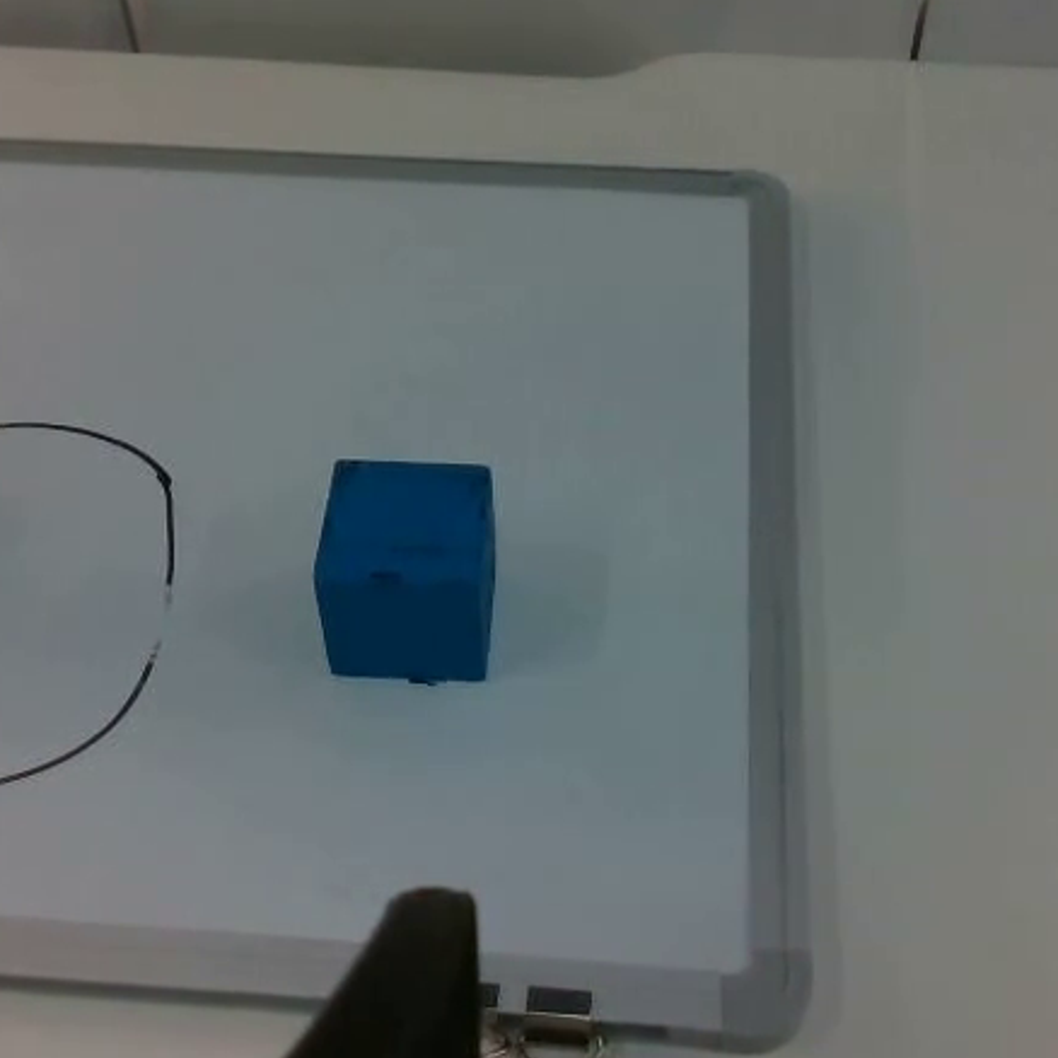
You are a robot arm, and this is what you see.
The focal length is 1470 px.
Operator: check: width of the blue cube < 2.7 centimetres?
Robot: Nope
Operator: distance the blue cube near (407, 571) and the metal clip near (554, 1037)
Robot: 13.6 centimetres
